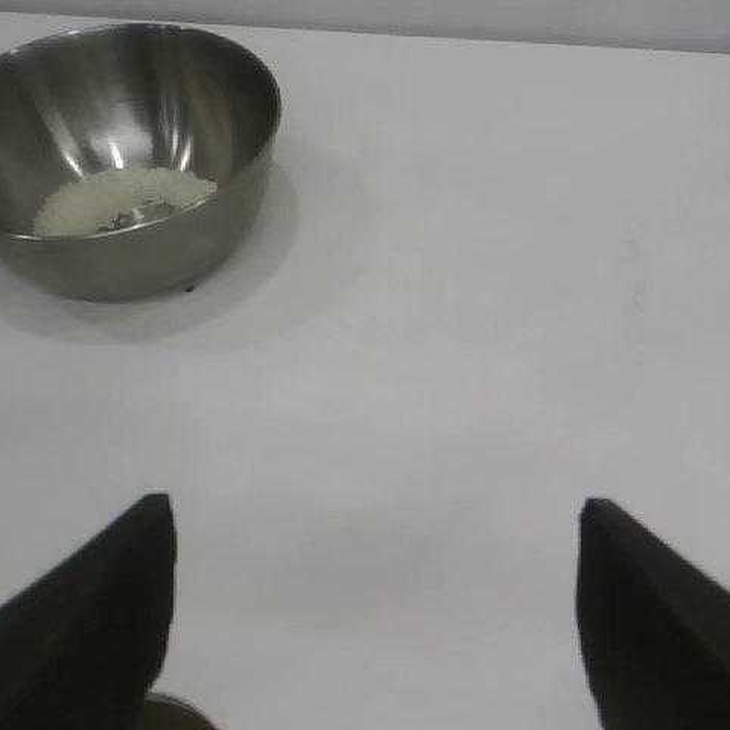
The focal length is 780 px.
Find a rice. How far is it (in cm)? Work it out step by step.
Pixel: (120, 199)
Endpoints: (36, 216), (207, 179)
Apparent span = √((207 − 36)² + (216 − 179)²) = 175 px
True span ≈ 10.5 cm
Distance = focal length × true span ÷ apparent span = 780 × 10.5 ÷ 175 = 46.8 cm
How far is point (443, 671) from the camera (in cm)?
31.1
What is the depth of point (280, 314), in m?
0.439
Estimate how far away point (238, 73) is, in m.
0.473
